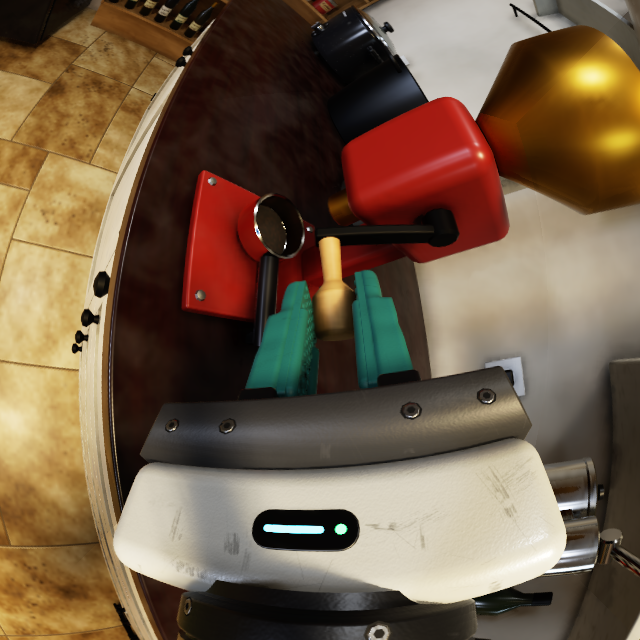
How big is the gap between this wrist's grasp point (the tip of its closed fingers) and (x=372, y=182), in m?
0.07

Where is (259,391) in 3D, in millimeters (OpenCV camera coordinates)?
(-18, 22, 85)

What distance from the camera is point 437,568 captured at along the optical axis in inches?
1.20

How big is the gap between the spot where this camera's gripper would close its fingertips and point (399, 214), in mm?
70

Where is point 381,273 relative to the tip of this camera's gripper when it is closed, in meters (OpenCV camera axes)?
(0.105, -0.074, 0.366)

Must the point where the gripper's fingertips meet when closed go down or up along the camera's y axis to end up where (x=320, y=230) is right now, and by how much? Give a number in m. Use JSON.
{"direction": "up", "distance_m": 0.038}

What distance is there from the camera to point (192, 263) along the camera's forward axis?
213mm

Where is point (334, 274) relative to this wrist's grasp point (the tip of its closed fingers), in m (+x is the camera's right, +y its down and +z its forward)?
(0.000, -0.013, -0.002)

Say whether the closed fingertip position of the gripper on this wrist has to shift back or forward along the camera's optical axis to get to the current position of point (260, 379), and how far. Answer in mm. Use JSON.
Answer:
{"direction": "back", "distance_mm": 62}

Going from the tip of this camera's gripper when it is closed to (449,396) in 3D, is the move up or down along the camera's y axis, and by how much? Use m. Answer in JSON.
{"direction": "down", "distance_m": 0.028}

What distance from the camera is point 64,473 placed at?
1.912 feet

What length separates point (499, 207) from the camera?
0.16 m

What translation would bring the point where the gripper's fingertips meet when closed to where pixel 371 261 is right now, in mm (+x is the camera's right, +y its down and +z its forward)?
(41, -45, 117)

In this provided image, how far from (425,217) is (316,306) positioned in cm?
8.8

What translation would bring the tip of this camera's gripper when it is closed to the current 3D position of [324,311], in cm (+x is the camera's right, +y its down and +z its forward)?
(-0.6, 0.7, -1.2)

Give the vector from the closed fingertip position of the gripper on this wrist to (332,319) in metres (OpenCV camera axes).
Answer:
(-0.002, 0.011, -0.015)

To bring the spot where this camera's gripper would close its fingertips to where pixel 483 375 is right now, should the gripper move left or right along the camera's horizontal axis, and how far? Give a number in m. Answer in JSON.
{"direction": "right", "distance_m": 0.031}

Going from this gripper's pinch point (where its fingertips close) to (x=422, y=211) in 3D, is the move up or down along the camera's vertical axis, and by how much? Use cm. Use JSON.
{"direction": "up", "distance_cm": 5.6}
